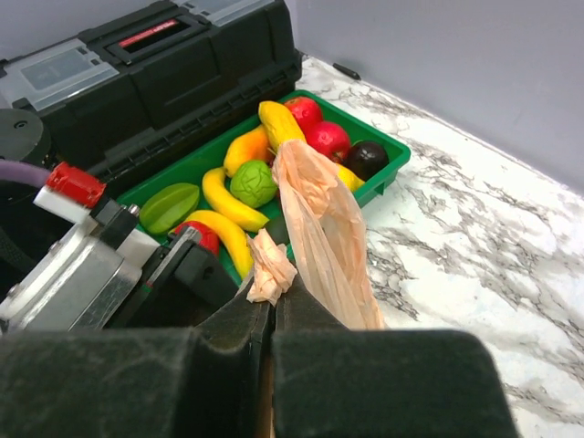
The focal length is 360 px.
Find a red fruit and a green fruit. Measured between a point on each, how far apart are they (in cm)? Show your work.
Red fruit: pixel (327, 137), depth ≈ 53.8 cm
Green fruit: pixel (254, 187), depth ≈ 50.9 cm
Gap across the image ≈ 13.2 cm
Depth gap = 53.8 − 50.9 = 2.9 cm
Straight-line distance = √(gap across the image² + depth gap²) = √(13.2² + 2.9²) = 13.5 cm
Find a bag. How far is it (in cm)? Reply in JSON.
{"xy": [327, 201], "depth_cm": 14.6}
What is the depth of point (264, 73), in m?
0.56
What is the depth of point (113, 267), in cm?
13.6
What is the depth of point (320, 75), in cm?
77.3
